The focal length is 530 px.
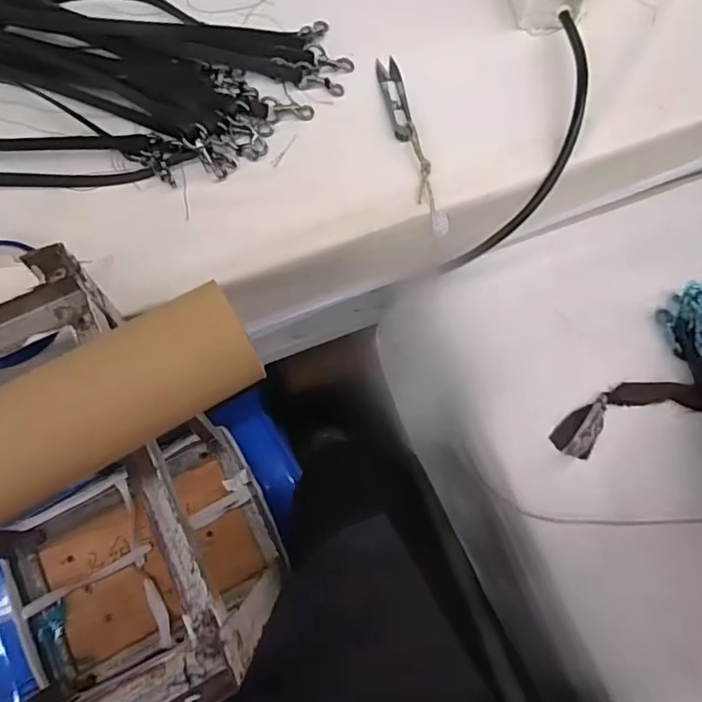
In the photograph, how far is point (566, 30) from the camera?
0.528 m

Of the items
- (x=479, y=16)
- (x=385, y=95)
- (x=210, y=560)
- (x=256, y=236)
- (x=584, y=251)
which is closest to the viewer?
(x=256, y=236)

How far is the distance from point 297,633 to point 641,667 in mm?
332

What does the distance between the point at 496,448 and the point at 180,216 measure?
36.5 centimetres

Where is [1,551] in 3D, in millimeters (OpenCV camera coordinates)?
(-481, 275, 726)

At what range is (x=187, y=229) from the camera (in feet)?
1.469

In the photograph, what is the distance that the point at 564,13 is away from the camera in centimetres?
53.1

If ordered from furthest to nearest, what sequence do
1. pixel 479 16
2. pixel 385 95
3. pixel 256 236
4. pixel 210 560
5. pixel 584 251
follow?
pixel 210 560 > pixel 584 251 > pixel 479 16 > pixel 385 95 > pixel 256 236

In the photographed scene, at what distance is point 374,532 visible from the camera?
59.2cm

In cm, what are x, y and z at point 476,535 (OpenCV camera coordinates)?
(16.1, 23.8, 68.2)

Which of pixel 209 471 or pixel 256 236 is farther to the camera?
pixel 209 471

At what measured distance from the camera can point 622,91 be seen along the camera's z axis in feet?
1.710

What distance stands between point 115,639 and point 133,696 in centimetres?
53.6

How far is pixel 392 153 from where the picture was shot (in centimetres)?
48.3

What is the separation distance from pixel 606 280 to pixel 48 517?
801 millimetres

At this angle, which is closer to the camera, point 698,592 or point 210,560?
point 698,592

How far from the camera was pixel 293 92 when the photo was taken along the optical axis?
49.8 centimetres

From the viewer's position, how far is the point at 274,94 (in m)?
0.497

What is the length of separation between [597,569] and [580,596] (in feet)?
0.094

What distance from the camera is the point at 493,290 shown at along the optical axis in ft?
2.052

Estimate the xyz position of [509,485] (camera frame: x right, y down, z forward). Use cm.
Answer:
(15.2, 12.9, 50.7)

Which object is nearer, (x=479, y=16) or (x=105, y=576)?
(x=479, y=16)

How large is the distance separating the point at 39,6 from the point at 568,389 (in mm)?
642
